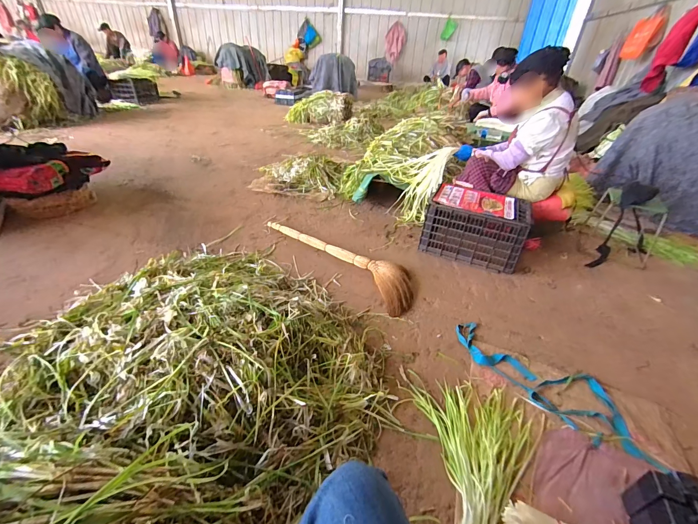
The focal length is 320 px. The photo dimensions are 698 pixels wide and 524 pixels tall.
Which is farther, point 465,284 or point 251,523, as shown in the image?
point 465,284

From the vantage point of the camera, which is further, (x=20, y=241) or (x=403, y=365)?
(x=20, y=241)

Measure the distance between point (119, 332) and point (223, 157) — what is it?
2.072m

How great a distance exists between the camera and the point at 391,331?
1188 mm

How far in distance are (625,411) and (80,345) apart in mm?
1586

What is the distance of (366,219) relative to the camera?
6.188ft

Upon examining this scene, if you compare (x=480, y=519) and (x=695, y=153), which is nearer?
(x=480, y=519)

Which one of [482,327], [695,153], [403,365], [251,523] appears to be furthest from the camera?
[695,153]

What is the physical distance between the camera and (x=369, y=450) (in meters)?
0.837

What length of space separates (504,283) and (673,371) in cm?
62.5

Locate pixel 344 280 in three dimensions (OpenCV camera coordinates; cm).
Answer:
(-1.8, 8.3, 140.7)

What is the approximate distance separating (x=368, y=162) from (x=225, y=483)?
1.751 metres

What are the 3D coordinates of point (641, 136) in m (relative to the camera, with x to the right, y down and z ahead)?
(1.931, -0.825, 2.118)

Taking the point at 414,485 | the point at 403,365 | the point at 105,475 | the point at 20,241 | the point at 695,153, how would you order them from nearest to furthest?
1. the point at 105,475
2. the point at 414,485
3. the point at 403,365
4. the point at 20,241
5. the point at 695,153

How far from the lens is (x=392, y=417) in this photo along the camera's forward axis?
907 mm

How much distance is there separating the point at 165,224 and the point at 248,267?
649 mm

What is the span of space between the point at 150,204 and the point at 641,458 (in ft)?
7.632

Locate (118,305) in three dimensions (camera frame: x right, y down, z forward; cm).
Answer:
(-70.4, 13.4, 98.1)

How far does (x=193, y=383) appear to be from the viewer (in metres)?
0.798

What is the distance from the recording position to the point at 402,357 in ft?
3.585

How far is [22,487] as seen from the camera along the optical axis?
45.7 centimetres

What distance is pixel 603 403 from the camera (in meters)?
0.991

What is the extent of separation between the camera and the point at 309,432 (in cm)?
79.7
